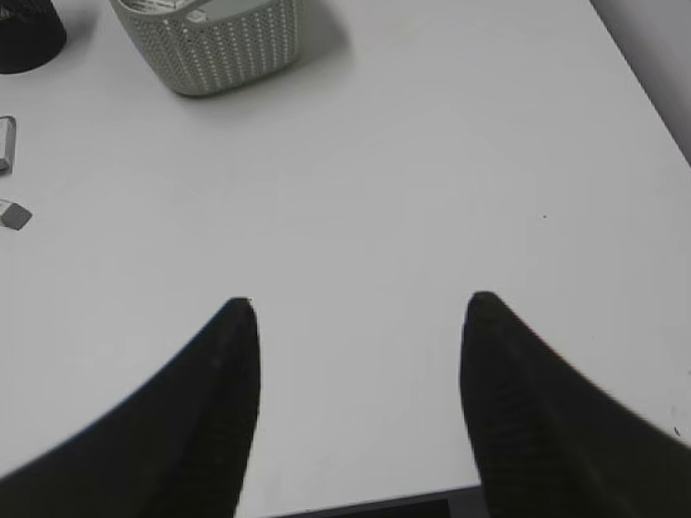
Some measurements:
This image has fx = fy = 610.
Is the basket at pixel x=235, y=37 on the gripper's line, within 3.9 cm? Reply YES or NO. NO
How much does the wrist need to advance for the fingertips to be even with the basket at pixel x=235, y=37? 36.7 cm
